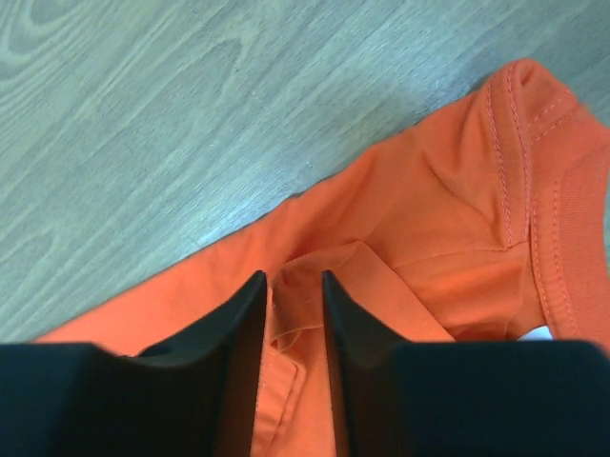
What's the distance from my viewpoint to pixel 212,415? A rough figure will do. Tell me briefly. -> Depth: 7 centimetres.
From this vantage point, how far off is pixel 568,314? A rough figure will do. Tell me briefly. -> Looks like 17 centimetres.
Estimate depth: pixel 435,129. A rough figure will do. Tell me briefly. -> It's about 15 centimetres away.
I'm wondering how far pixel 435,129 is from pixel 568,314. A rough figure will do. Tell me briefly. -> Somewhere around 10 centimetres.
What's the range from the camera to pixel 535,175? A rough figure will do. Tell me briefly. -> Its depth is about 15 centimetres.
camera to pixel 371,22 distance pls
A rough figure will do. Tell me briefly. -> 15 centimetres or so.
